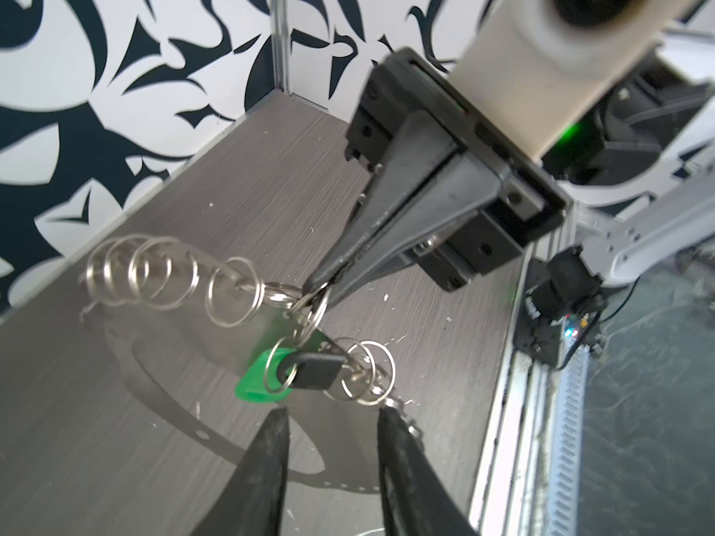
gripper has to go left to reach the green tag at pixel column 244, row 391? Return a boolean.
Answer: true
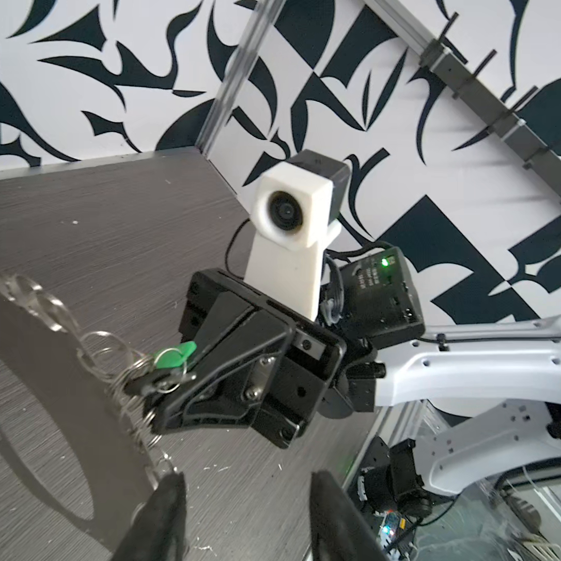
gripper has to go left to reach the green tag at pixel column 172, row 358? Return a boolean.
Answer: true
